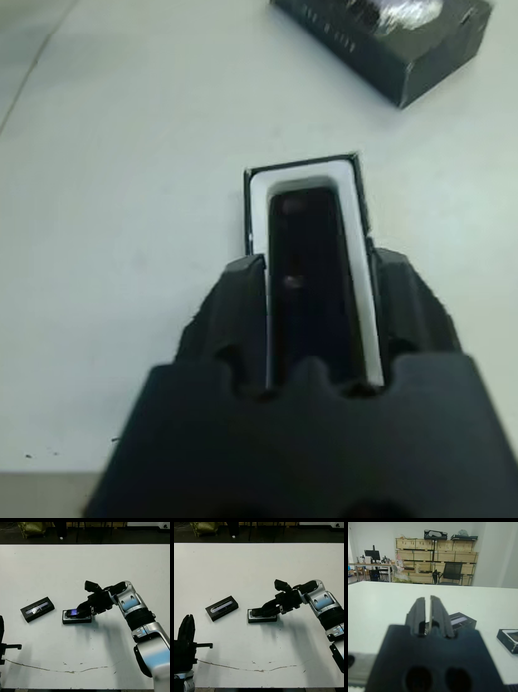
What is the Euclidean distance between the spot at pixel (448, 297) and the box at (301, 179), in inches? ~3.0in
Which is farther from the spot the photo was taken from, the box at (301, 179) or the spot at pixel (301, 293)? the box at (301, 179)
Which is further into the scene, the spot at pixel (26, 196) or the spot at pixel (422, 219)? the spot at pixel (26, 196)
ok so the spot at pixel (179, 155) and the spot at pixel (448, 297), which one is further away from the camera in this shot the spot at pixel (179, 155)
